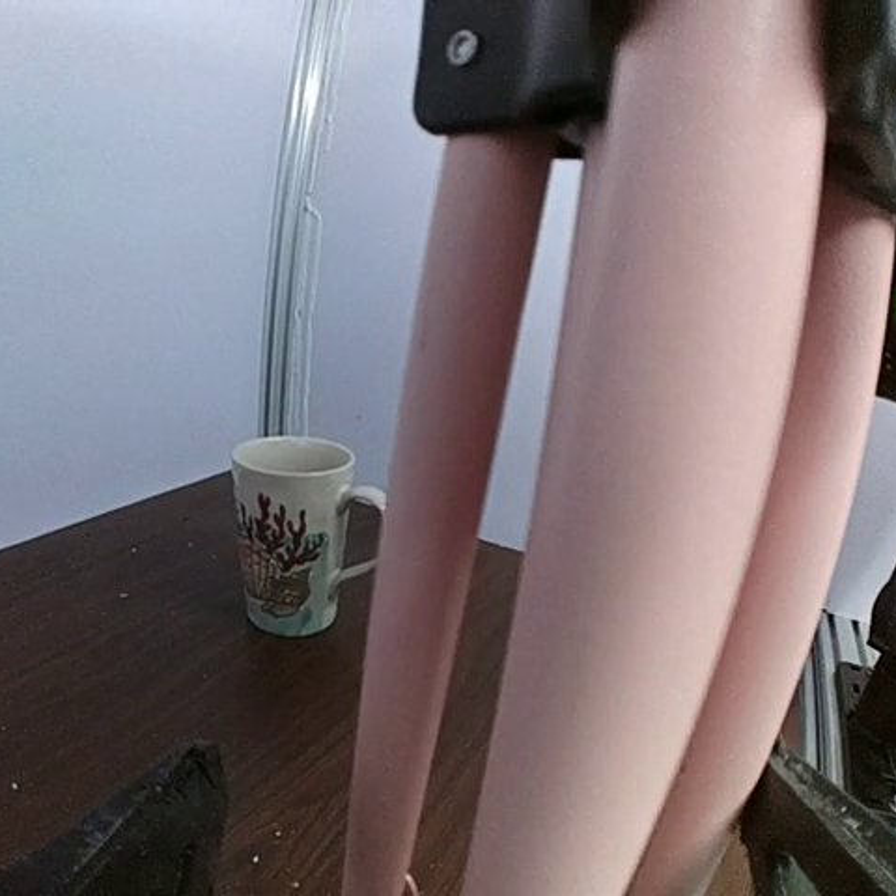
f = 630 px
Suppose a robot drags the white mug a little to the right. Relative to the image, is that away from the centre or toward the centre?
Toward the centre.

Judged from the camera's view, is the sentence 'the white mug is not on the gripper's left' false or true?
False.

